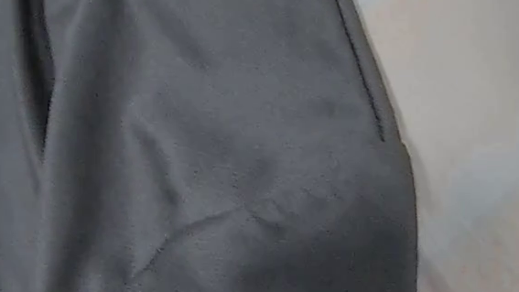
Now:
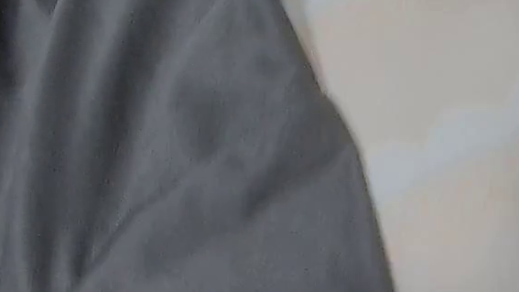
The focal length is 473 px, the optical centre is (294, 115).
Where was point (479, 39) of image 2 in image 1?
out of view
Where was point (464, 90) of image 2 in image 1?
out of view
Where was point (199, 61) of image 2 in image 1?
[297, 70]
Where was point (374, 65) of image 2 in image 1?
[497, 2]
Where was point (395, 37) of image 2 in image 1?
out of view
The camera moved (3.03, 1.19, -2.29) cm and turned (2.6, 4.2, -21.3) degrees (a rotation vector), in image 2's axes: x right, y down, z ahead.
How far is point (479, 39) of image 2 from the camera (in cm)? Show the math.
In image 1: out of view, so can't triangulate
Depth by eye: about 15.6 cm
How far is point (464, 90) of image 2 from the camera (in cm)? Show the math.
In image 1: out of view, so can't triangulate
Depth by eye: about 15.0 cm
